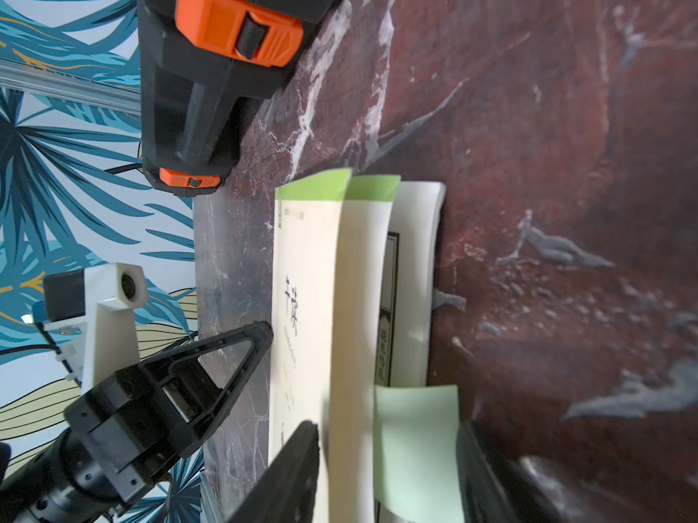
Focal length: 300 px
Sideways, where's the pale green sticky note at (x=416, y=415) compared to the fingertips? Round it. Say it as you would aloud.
one centimetre to the right
